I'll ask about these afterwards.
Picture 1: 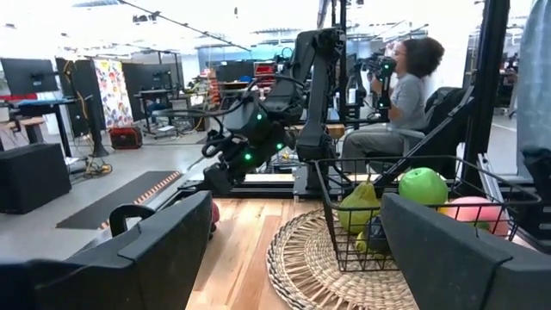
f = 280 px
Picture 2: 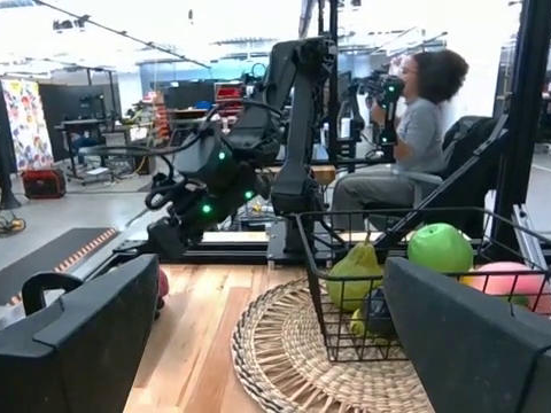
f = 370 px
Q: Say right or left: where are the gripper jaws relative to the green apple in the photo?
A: Left
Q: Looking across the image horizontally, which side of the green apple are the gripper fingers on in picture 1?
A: Left
